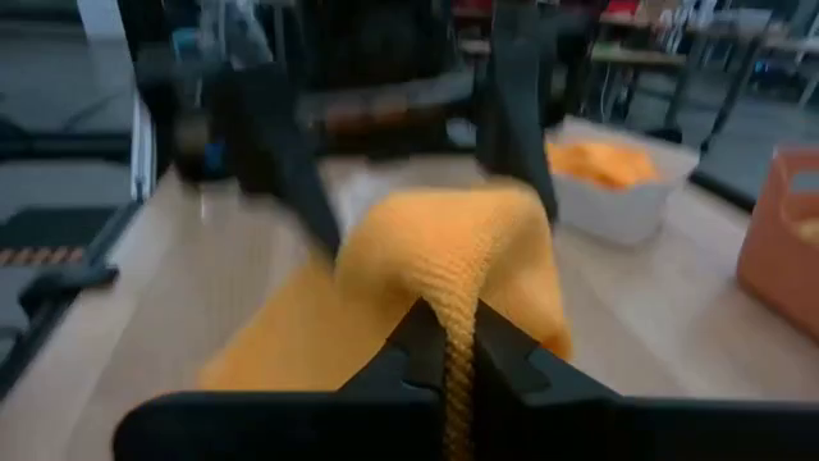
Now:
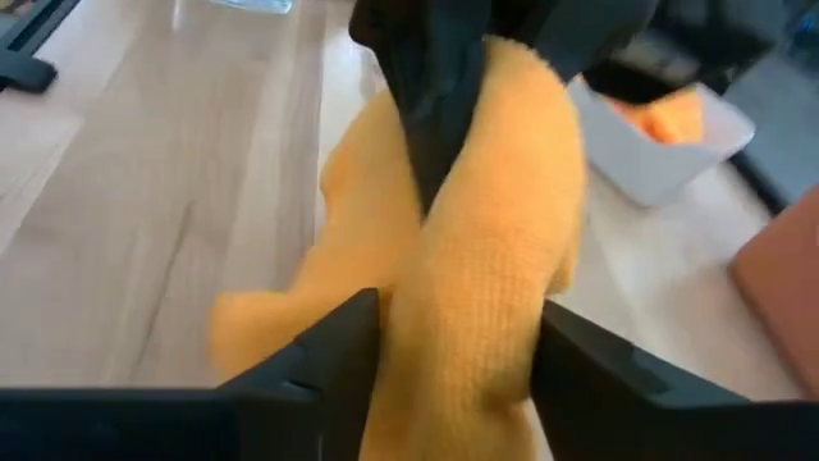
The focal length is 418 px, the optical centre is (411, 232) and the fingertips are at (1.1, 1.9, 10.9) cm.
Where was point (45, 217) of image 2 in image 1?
[114, 375]
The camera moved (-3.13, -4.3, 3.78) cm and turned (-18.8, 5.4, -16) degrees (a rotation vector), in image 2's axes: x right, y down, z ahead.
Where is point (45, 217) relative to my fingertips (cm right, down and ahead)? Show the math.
In image 1: (114, 375)
Lens distortion: small
With the camera's turn undone = (114, 375) rotated by (18.8, -5.4, 16) degrees = (48, 144)
Shift in y = 144 - 217 = -73 px
Pixels from centre = 144 - 232 = -88 px
Depth = (focal length · move down - pixels from centre · move ahead) / shift = (418 · (-4.3) - (-88) · 3.78) / (-73) = (-1797.4 - (-332.64)) / (-73) = -1464.76 / (-73) = 20.1 cm
Right of the camera ≈ -17.9 cm
Down from the camera ≈ -0.8 cm
From the fingertips = (right, down, depth) - fingertips = (-17.9, -0.8, 20.1) - (1.1, 1.9, 10.9) = (-19.0, -2.7, 9.2) cm
If I closed now, would that point be between the fingertips? no
